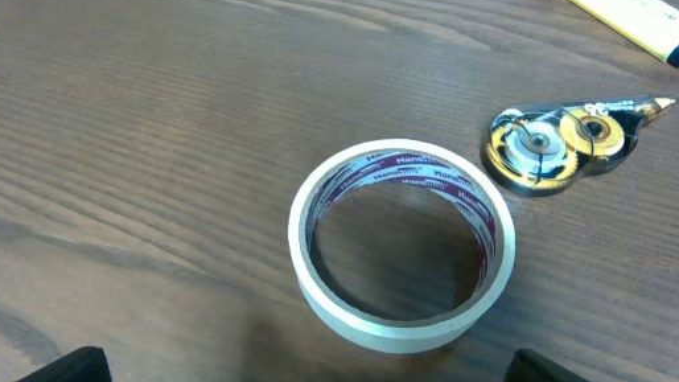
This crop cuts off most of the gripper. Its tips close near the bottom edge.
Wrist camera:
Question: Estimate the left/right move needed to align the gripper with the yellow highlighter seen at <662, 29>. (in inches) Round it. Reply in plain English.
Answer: The TCP must translate sideways to align with the yellow highlighter seen at <662, 29>, by 8 in to the right.

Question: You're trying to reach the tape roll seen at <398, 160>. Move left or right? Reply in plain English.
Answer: In the photo, the tape roll seen at <398, 160> is found to the right of the gripper.

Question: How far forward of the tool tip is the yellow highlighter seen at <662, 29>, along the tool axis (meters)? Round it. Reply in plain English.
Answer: To be level with the yellow highlighter seen at <662, 29>, the gripper must still advance 0.18 m.

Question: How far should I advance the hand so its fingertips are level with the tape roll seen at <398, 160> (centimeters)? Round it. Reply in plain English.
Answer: To be level with the tape roll seen at <398, 160>, the gripper must still advance 12 cm.

